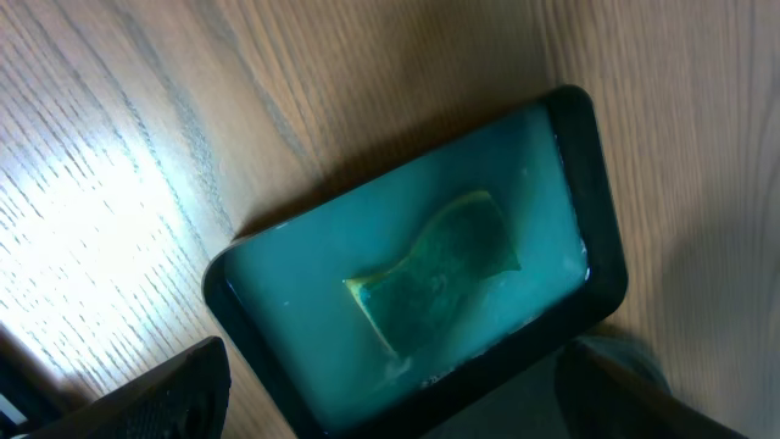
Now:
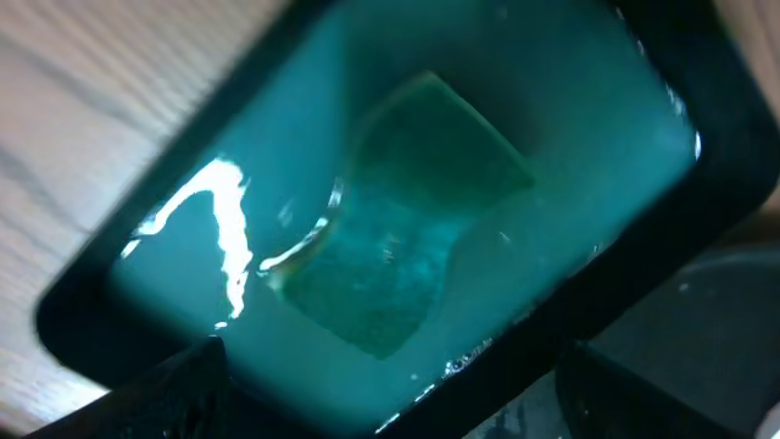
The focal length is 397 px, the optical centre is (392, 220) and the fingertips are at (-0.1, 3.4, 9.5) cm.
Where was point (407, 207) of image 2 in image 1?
[459, 261]
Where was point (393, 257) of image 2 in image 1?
[438, 290]
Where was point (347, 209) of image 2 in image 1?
[419, 254]
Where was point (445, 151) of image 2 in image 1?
[482, 236]
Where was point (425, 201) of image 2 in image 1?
[466, 262]
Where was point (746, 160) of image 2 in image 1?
[609, 286]
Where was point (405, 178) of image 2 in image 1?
[461, 245]
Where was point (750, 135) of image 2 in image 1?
[612, 273]
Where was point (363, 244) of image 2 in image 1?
[423, 277]
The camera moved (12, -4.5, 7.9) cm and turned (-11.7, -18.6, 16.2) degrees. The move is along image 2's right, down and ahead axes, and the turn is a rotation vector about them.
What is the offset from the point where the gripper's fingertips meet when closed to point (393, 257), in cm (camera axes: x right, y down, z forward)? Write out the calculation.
Match in image 1: (438, 290)
Lens distortion: small
With the camera's turn undone = (438, 290) rotated by (11.7, 18.6, -16.2) degrees = (584, 175)
Shift in x = 584 - 393 = 191 px
Pixels from centre = 584 - 392 = 192 px
Depth = (focal length * move right - pixels from centre * move ahead) / shift = (397 * 12 - 192 * 7.9) / 191 = (4764 - 1516.8) / 191 = 3247.2 / 191 = 17.0 cm
Right of the camera = (x - centre x) * depth / focal length = (393 - 392) * 17.0 / 397 = 0.0 cm
Down from the camera = (y - centre y) * depth / focal length = (257 - 220) * 17.0 / 397 = 1.6 cm
From the fingertips = (right, down, depth) - fingertips = (0.0, 1.6, 17.0) - (-0.1, 3.4, 9.5) = (0.1, -1.8, 7.5) cm
Would the fingertips close on that exact spot? no
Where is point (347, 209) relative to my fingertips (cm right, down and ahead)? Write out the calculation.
Match in image 1: (419, 254)
Lens distortion: small
With the camera's turn undone = (419, 254) rotated by (11.7, 18.6, -16.2) degrees = (553, 143)
Shift in x = 553 - 347 = 206 px
Pixels from centre = 553 - 392 = 161 px
Depth = (focal length * move right - pixels from centre * move ahead) / shift = (397 * 12 - 161 * 7.9) / 206 = (4764 - 1271.9) / 206 = 3492.1 / 206 = 17.0 cm
Right of the camera = (x - centre x) * depth / focal length = (347 - 392) * 17.0 / 397 = -1.9 cm
Down from the camera = (y - centre y) * depth / focal length = (209 - 220) * 17.0 / 397 = -0.5 cm
From the fingertips = (right, down, depth) - fingertips = (-1.9, -0.5, 17.0) - (-0.1, 3.4, 9.5) = (-1.8, -3.9, 7.5) cm
Would the fingertips close on that exact spot? no
